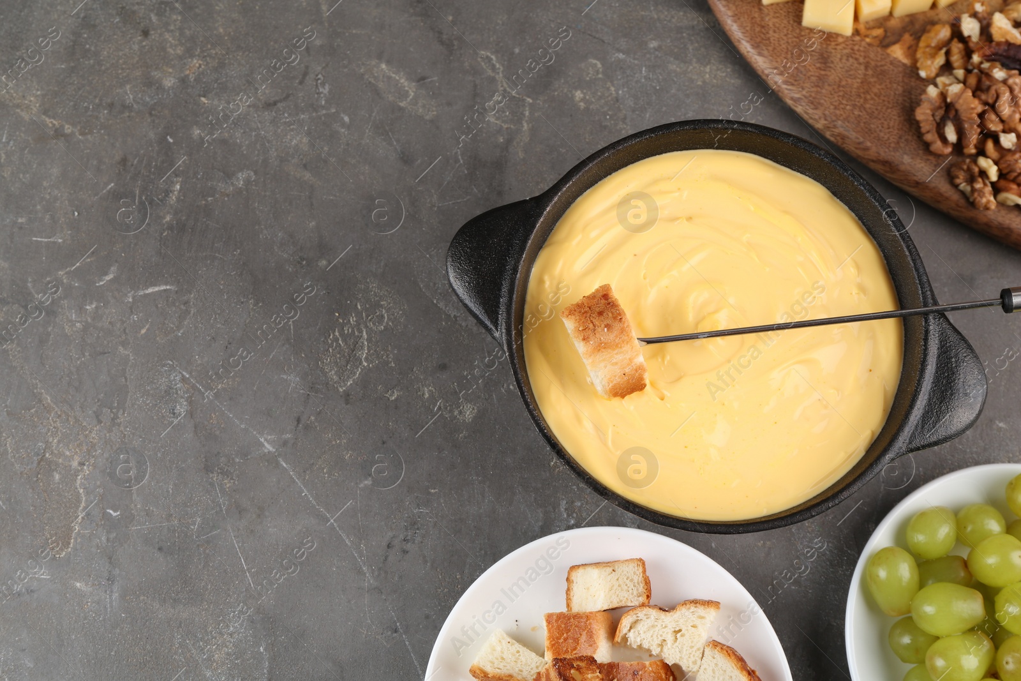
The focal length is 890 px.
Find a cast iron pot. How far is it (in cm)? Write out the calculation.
Position in the image: (925, 340)
Endpoints: (468, 221), (983, 377)
Size in the image = √((983 − 468)² + (377 − 221)²) = 538 px
Real size ≈ 19.3 cm
Distance from the camera = focal length × real size ÷ size in the image = 890 × 19.3 ÷ 538 = 31.9 cm
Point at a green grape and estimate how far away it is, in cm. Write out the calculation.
Position in the image: (947, 609)
Endpoints: (911, 611), (984, 607)
Size in the image = √((984 − 911)² + (611 − 607)²) = 73 px
Real size ≈ 2.8 cm
Distance from the camera = focal length × real size ÷ size in the image = 890 × 2.8 ÷ 73 = 34.1 cm
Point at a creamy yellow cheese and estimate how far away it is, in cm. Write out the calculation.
Position in the image: (720, 383)
Endpoints: (625, 168), (809, 496)
Size in the image = √((809 − 625)² + (496 − 168)²) = 376 px
Real size ≈ 13.4 cm
Distance from the camera = focal length × real size ÷ size in the image = 890 × 13.4 ÷ 376 = 31.7 cm
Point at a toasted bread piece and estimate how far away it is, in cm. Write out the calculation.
Position in the image: (607, 343)
Endpoints: (585, 296), (629, 394)
Size in the image = √((629 − 585)² + (394 − 296)²) = 107 px
Real size ≈ 3.6 cm
Distance from the camera = focal length × real size ÷ size in the image = 890 × 3.6 ÷ 107 = 29.9 cm
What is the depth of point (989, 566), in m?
0.34
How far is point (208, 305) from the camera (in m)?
0.41
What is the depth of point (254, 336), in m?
0.40
